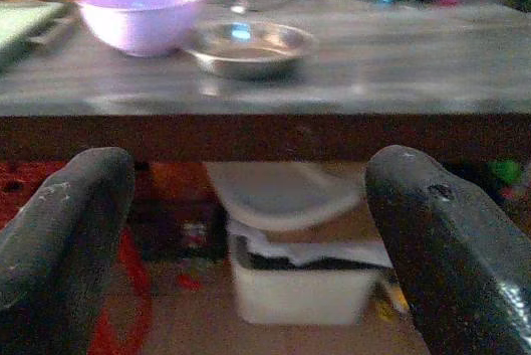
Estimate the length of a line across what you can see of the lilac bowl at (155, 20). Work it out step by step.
Physical span ≈ 11.8 cm
Opposite edges: (84, 20), (195, 20)
Span in pixels = 195 − 84 = 111 px
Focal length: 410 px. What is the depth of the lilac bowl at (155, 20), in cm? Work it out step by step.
Depth = focal length × physical span ÷ span in pixels = 410 × 11.8 ÷ 111 = 43.6 cm
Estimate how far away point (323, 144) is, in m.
0.391
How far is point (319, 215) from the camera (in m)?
0.853
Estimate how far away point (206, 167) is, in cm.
94.9
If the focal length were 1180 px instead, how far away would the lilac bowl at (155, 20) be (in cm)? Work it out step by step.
Depth = focal length × physical span ÷ span in pixels = 1180 × 11.8 ÷ 111 = 125.4 cm
